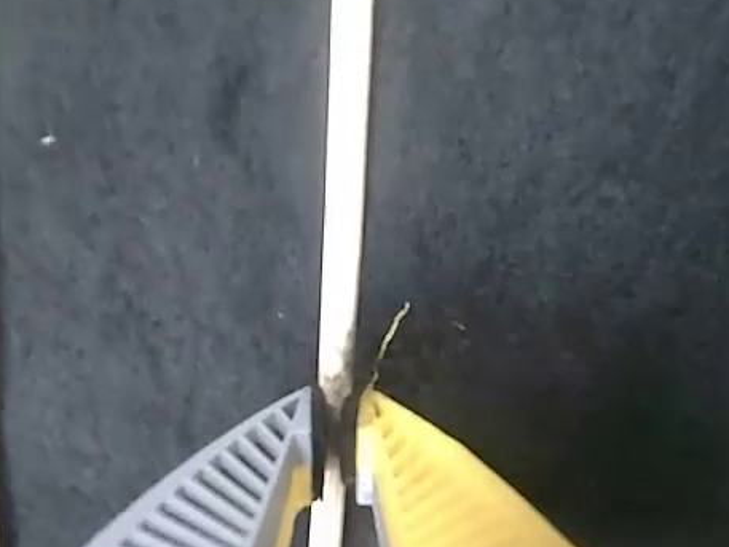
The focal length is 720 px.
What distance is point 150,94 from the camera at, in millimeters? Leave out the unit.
135
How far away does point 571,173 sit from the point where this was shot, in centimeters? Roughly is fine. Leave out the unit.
13
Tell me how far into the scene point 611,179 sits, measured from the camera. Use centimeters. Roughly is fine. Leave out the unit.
13
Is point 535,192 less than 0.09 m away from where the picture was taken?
No
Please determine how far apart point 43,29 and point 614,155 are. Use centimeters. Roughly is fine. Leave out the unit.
11
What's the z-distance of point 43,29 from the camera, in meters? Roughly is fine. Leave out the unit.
0.13
